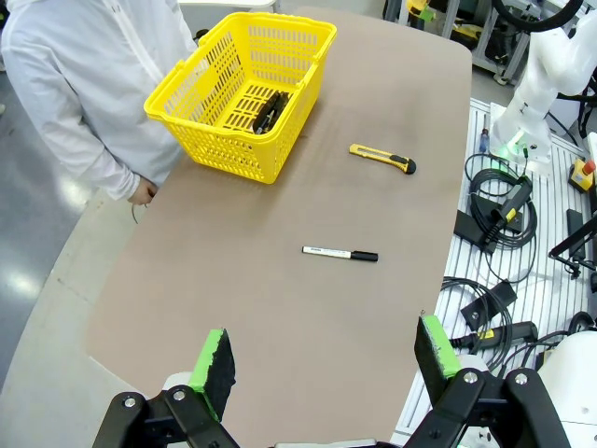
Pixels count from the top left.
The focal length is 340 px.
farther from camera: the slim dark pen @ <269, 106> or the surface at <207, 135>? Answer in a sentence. I think the slim dark pen @ <269, 106>.
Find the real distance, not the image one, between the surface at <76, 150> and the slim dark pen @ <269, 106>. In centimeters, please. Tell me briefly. Roughly 45.1 centimetres in a straight line.
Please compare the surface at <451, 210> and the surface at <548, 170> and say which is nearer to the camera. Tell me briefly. Closer: the surface at <451, 210>
